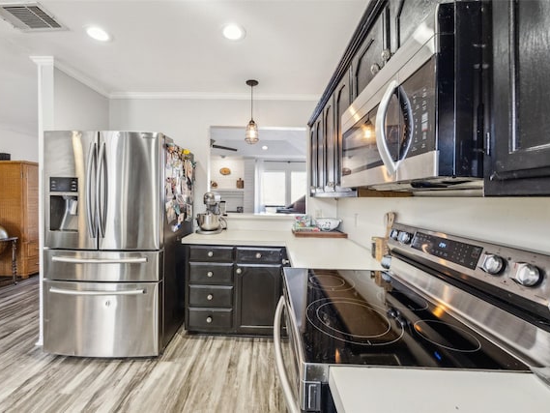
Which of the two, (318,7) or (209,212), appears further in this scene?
(209,212)

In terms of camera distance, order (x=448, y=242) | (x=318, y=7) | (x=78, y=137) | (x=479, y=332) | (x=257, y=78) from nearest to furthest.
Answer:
(x=479, y=332) < (x=448, y=242) < (x=318, y=7) < (x=78, y=137) < (x=257, y=78)

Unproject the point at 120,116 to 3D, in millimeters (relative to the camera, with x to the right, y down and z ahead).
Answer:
(-1709, -993, 2950)

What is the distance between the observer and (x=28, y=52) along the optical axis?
6.93 ft

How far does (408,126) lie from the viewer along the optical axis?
0.75 m

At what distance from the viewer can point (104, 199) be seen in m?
2.00

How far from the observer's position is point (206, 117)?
117 inches

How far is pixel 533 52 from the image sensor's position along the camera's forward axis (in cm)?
51

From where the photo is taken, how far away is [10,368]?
195 centimetres

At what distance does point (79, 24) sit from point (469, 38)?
2231 millimetres

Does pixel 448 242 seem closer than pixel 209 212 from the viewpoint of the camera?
Yes

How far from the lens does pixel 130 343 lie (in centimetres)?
205

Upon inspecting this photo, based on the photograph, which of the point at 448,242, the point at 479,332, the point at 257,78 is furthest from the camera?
the point at 257,78

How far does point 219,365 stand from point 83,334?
3.52 ft

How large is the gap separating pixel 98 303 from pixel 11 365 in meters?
0.79

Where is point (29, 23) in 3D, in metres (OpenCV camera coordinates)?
(-1.61, -1.20, 1.74)

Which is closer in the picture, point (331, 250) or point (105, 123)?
point (331, 250)

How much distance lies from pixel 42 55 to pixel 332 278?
9.20 ft

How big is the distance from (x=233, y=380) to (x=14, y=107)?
4156 millimetres

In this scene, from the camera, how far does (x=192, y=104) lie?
296 centimetres

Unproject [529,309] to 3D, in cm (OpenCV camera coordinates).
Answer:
(63, 26, 69)

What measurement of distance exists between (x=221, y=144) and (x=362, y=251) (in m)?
5.20

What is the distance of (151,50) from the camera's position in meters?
2.08
